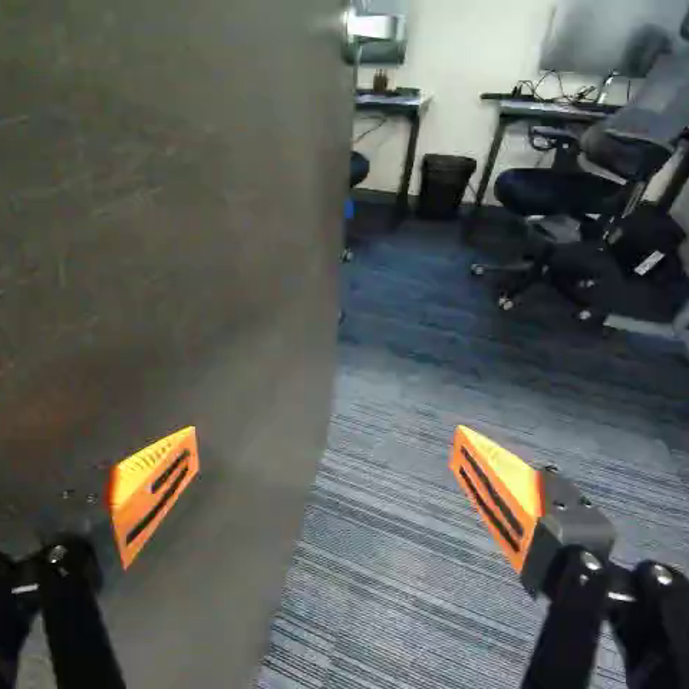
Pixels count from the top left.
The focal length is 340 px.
If the arm was aimed at the silver handle @ <372, 26> but stopped at the office chair @ <619, 144>, on which side of its target did it miss, right or left?
Answer: right
Suppose a cable pulls the silver handle @ <372, 26> and the office chair @ <619, 144> toward the lens at the same speed. Does the silver handle @ <372, 26> arrive first?
Answer: yes
If the office chair @ <619, 144> were packed so it is in the same image column as the silver handle @ <372, 26>, would that mean pushing it right?
Answer: no
